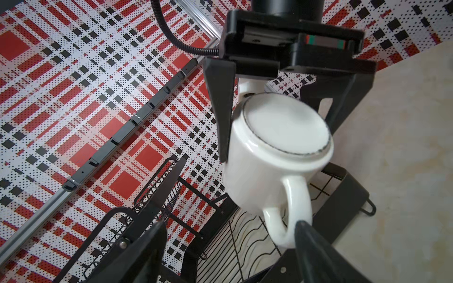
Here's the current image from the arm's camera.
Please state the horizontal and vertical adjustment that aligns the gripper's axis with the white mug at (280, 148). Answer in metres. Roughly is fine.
right: 0.03 metres, up: 0.04 metres
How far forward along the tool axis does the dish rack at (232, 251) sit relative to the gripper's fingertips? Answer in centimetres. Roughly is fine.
about 17 centimetres
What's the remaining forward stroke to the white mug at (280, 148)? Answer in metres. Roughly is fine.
about 0.03 metres
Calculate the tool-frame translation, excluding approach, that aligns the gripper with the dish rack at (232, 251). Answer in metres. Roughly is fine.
right: 0.01 metres, down: 0.32 metres
